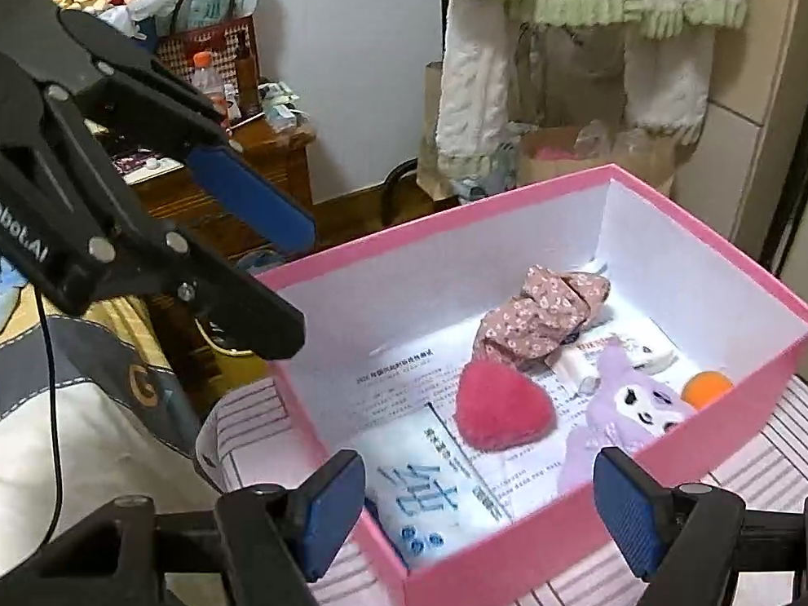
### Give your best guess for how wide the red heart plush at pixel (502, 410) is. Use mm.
59 millimetres

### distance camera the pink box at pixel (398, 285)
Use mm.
394 millimetres

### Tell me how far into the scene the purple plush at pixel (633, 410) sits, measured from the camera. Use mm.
355 millimetres

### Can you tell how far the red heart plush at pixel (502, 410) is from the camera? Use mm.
362 millimetres

